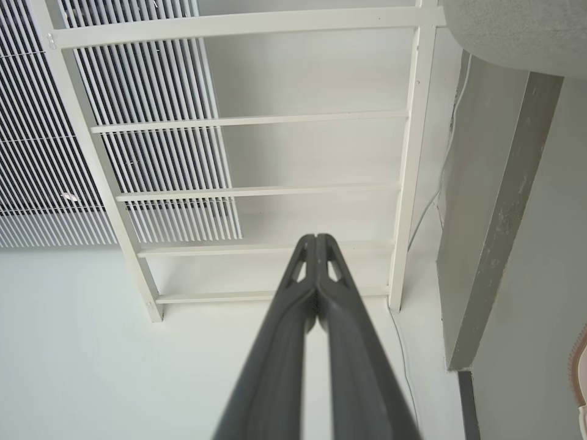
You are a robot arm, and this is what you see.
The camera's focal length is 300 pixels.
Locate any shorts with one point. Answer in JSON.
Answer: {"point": null}
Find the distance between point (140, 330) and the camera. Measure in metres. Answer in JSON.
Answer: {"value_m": 1.101}
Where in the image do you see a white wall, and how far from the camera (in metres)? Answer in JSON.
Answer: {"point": [27, 367], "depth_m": 1.094}
